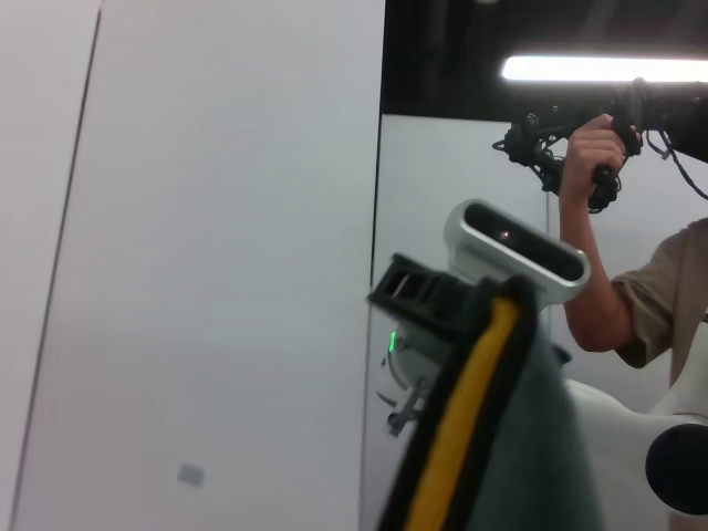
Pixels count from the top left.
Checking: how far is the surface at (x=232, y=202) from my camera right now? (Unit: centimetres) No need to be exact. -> 86 centimetres from the camera.
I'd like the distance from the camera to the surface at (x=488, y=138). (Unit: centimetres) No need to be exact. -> The surface at (x=488, y=138) sits about 152 centimetres away.
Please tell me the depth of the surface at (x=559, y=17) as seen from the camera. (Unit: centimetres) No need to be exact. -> Somewhere near 380 centimetres.
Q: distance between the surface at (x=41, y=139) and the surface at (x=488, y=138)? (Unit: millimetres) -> Somewhere around 1014 millimetres.
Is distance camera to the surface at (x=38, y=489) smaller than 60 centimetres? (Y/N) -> N
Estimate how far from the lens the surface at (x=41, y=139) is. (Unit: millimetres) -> Maybe 774 millimetres.
